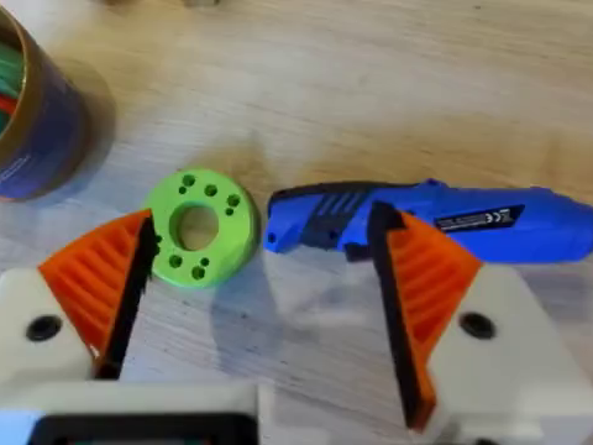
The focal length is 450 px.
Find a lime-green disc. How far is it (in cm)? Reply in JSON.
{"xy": [187, 267], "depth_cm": 33.9}
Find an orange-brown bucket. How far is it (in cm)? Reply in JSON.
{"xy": [30, 160], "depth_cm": 33.3}
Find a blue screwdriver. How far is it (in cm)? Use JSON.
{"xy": [517, 224], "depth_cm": 27.3}
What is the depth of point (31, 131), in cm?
31.7
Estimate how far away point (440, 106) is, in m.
0.361
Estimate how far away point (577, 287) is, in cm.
30.5
